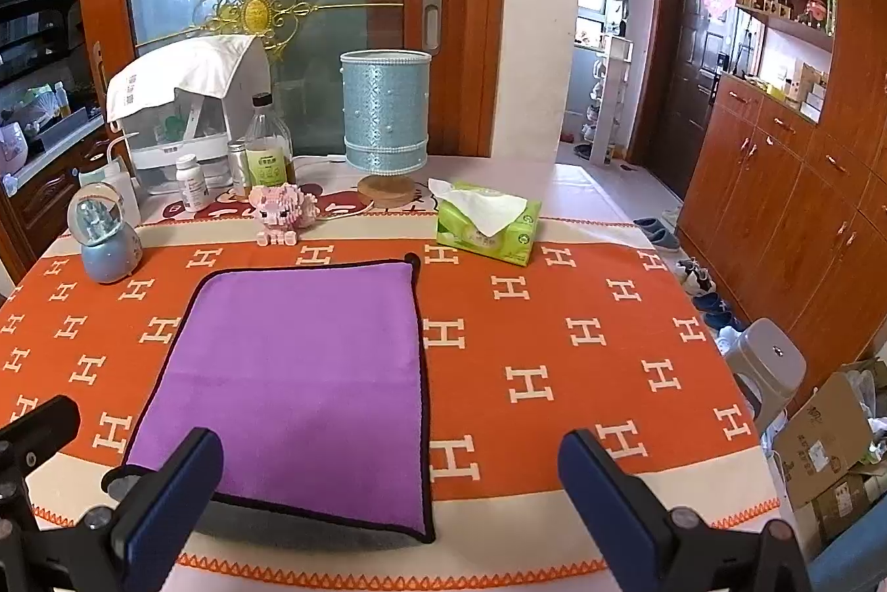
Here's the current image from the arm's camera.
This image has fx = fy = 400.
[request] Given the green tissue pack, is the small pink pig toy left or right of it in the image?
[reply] left
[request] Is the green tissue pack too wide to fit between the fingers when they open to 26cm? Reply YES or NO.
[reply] NO
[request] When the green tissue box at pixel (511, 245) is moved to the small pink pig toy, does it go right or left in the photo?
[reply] left
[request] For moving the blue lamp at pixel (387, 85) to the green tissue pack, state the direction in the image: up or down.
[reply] down
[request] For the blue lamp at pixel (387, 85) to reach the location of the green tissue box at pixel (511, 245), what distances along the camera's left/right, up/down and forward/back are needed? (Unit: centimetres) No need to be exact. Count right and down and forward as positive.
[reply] 16, 23, 1
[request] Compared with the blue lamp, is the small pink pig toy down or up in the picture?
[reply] down
